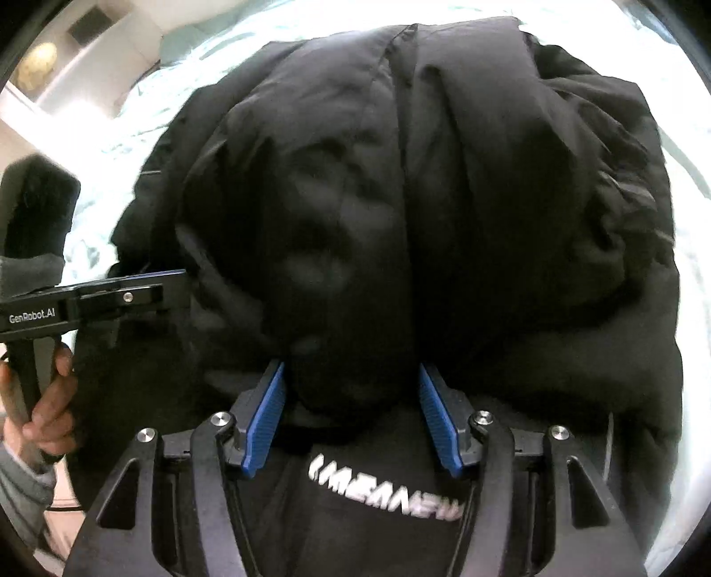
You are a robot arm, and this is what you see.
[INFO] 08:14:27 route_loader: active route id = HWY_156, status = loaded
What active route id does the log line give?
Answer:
The active route id is HWY_156.
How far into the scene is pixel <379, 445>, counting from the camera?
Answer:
Approximately 105 millimeters.
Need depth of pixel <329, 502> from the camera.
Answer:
Approximately 86 millimeters.
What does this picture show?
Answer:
A gripper with two blue-tipped jaws is held over a black padded garment lying on a pale surface, with a hand holding another device at the left.
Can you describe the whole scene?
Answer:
A black padded garment with white lettering is spread over a pale, fabric-covered surface. Dark gripper jaws with blue pads reach in from the bottom edge. At the left, a hand in a grey sleeve holds another dark device labelled GenRobot.AI.
